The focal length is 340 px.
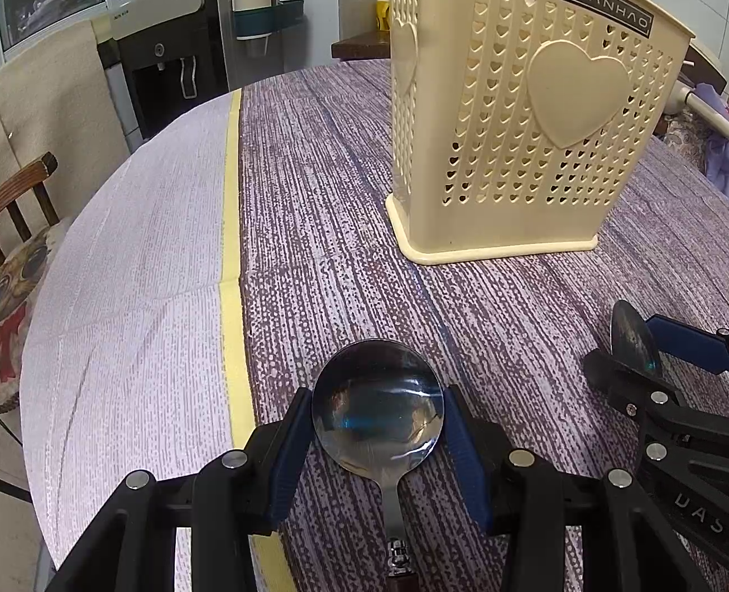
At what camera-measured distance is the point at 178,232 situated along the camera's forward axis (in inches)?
7.62

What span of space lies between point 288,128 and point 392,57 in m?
0.18

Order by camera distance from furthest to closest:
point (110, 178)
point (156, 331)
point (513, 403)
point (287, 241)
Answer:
point (110, 178) > point (287, 241) > point (156, 331) > point (513, 403)

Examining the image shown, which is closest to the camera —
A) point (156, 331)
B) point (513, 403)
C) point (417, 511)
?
point (417, 511)

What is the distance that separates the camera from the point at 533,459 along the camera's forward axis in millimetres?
70

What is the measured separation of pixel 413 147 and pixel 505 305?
8.5 cm

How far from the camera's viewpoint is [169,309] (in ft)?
0.51

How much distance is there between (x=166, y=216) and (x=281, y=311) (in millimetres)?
127

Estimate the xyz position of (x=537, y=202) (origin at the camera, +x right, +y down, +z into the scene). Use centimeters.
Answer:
(8.5, -4.7, 15.0)

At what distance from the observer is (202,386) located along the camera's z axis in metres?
0.13

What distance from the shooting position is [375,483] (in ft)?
0.35

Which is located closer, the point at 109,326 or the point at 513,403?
the point at 513,403

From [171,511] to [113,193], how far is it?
11.40 inches

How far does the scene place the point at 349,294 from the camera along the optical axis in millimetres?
160

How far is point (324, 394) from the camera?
113 millimetres

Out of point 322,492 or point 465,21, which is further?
point 322,492

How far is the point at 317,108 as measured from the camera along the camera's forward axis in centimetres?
30.7

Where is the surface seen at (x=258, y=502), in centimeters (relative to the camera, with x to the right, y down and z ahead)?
(-2.4, 4.6, 6.4)

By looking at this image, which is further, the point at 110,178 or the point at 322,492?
the point at 110,178

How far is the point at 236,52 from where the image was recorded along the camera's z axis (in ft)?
1.83

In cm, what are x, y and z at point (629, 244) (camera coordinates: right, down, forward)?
(18.7, -3.9, 18.7)

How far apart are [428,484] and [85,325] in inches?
7.79

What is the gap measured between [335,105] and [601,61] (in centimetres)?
28.0
